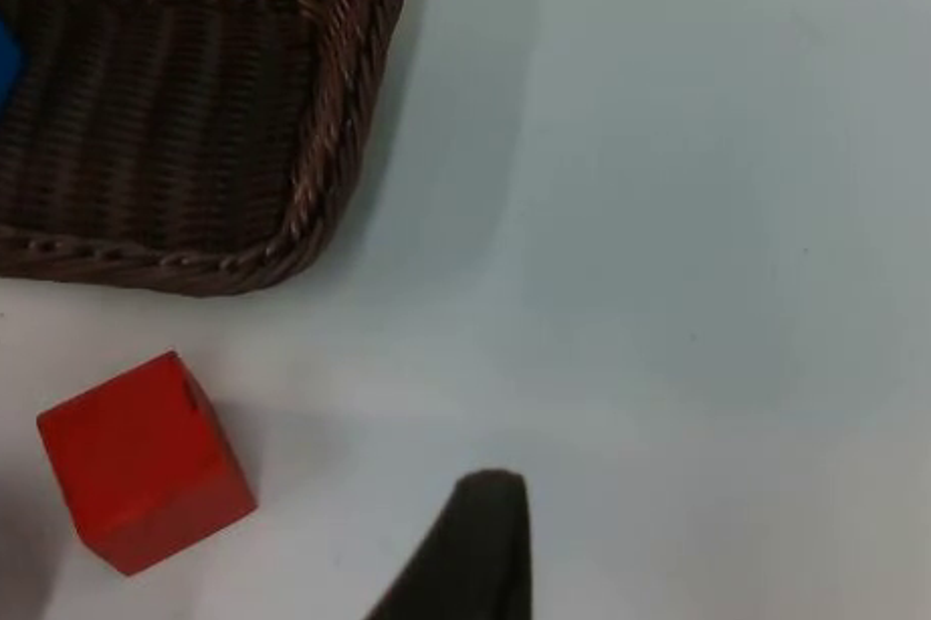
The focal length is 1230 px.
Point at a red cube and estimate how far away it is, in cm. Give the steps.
Location: (148, 459)
Endpoints: (103, 384), (183, 548)
Apparent size = sqrt((183 - 103)^2 + (548 - 384)^2) = 182 px
True size ≈ 6.4 cm
Depth = focal length * true size / apparent size = 1230 * 6.4 / 182 = 43.3 cm
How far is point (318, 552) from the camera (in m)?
0.438
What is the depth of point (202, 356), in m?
0.476
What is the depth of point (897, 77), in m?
0.543
